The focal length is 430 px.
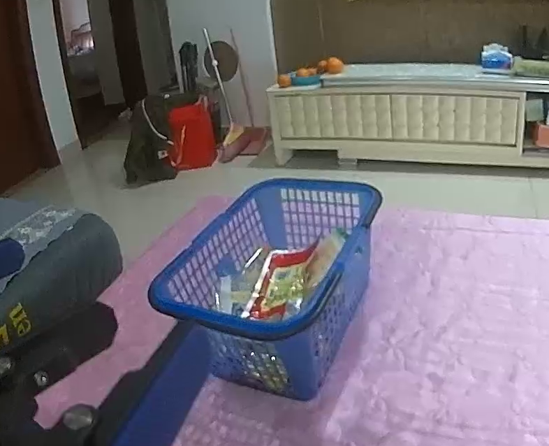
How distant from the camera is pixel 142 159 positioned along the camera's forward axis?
2012 mm

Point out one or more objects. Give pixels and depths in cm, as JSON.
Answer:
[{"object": "basket", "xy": [274, 287], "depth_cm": 45.7}]

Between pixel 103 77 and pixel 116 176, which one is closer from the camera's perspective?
pixel 116 176

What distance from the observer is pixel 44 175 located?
256.1cm

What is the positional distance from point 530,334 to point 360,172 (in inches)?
56.45

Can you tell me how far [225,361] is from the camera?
0.400m

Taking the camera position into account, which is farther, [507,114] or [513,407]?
[507,114]

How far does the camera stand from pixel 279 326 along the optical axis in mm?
318

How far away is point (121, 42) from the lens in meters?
3.249

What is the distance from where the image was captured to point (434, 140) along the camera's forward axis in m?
1.643

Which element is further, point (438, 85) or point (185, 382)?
point (438, 85)

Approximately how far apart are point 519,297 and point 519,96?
1.291 metres

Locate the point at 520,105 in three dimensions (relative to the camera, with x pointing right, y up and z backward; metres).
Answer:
(0.937, 0.464, -1.413)

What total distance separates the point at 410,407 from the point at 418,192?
1302 millimetres

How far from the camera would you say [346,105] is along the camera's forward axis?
172.3cm

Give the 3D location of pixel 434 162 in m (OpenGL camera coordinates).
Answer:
(0.686, 0.262, -1.734)

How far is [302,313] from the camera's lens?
0.324m

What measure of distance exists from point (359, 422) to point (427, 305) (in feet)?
0.579
